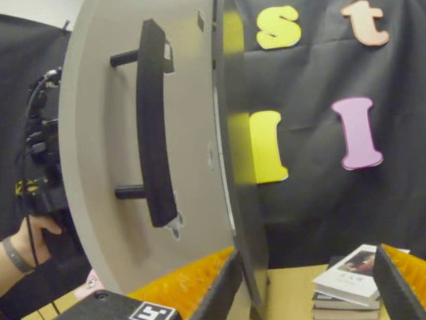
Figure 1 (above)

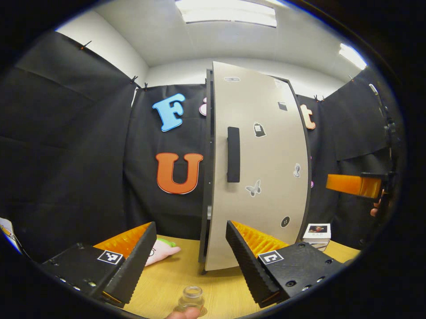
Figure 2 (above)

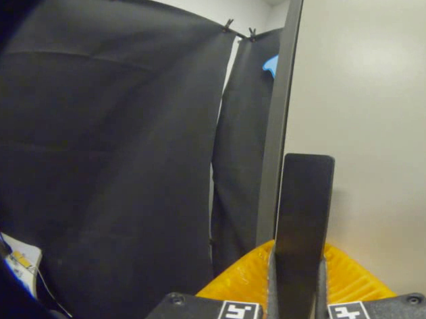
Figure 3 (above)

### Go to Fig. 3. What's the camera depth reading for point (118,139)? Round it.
48 centimeters.

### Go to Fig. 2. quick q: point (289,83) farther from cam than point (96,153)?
No.

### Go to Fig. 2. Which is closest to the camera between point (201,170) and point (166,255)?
Point (166,255).

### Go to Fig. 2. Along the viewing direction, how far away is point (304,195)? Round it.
42 centimeters.

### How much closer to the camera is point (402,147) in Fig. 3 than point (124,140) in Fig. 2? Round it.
72 centimeters.

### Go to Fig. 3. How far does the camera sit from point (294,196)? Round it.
11 centimeters.

